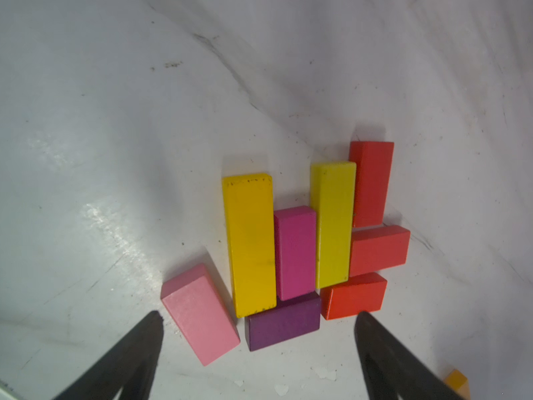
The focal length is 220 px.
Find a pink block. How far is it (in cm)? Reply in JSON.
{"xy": [200, 313], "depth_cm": 14.3}
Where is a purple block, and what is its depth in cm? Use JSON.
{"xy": [283, 322], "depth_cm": 16.7}
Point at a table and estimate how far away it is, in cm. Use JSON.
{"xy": [68, 155], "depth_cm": 11.5}
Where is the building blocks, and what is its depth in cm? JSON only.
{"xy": [294, 252], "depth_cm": 15.6}
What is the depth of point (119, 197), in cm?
12.6
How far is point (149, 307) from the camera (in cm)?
14.7
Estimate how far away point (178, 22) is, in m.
0.117
